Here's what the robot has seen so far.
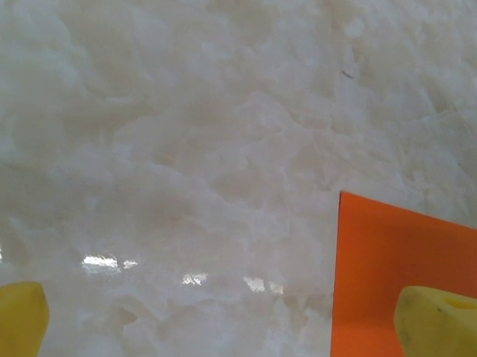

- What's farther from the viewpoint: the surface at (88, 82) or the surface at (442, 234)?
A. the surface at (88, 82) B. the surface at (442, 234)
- B
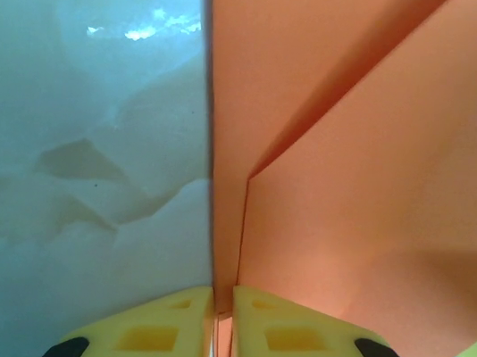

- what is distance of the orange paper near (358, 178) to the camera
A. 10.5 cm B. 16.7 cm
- A
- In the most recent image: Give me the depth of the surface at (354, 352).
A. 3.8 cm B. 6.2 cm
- B
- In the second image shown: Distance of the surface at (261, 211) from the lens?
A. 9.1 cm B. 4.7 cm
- A
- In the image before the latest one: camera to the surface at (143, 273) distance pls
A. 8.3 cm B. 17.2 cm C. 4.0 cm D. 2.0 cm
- B
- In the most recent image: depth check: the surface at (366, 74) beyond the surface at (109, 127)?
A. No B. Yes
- B
